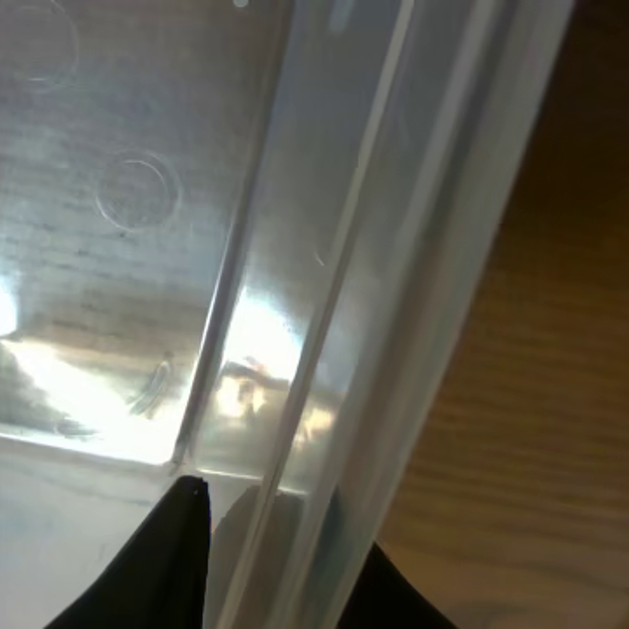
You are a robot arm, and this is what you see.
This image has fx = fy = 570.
1. Is the gripper's aim off the container at (x=93, y=229) by no more than 30 mm? Return a boolean.
false
2. How far is the container at (x=93, y=229) beyond where the jaws currently end, along the gripper axis (millimetres)? A rough figure will do.
roughly 71 mm
